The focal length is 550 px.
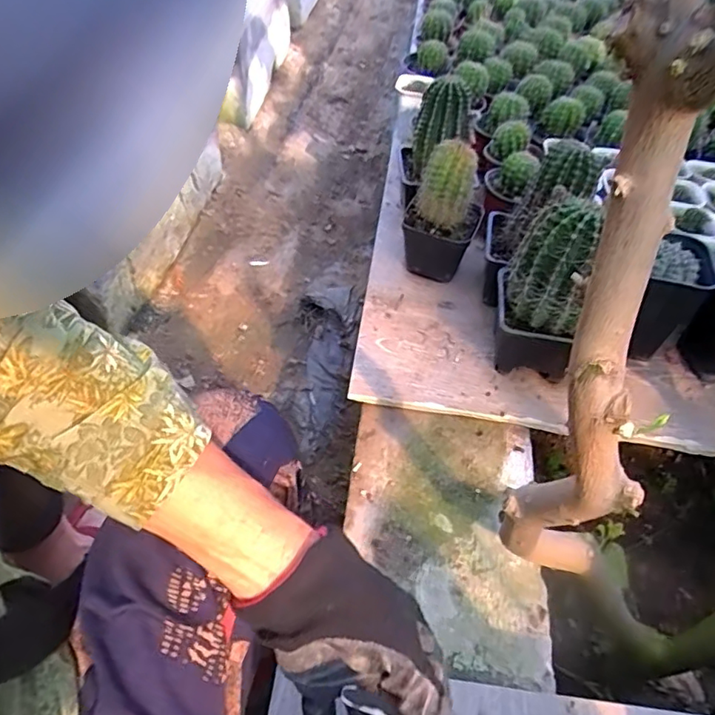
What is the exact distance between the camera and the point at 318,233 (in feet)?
4.551

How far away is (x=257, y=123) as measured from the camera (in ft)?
5.730

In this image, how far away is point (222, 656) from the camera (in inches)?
12.12

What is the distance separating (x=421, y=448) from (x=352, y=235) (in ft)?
2.830

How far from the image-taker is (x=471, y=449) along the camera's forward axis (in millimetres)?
618

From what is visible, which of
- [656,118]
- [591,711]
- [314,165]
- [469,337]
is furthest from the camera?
[314,165]

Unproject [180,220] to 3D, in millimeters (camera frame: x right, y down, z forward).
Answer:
(-384, -297, 1199)

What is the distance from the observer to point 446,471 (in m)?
0.599

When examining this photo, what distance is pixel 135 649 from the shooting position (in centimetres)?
29.6

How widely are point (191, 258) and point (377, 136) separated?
825mm

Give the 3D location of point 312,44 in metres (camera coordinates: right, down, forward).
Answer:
(-0.204, -1.427, 2.521)

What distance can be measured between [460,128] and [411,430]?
46.5 cm

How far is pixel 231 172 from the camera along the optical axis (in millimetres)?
1539

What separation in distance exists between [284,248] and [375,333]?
2.131 feet

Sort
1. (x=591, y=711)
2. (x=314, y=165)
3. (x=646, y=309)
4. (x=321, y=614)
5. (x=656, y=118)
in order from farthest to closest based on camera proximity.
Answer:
(x=314, y=165), (x=646, y=309), (x=591, y=711), (x=321, y=614), (x=656, y=118)

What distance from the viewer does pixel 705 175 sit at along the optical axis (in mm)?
830

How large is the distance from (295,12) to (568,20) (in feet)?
5.077

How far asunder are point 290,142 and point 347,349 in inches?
38.92

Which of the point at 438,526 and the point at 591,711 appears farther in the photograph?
the point at 438,526

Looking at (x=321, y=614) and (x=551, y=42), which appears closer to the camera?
(x=321, y=614)

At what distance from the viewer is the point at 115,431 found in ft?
0.877

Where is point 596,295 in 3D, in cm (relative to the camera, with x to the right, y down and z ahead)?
(11.7, -3.0, 26.9)

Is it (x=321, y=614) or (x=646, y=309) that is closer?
(x=321, y=614)
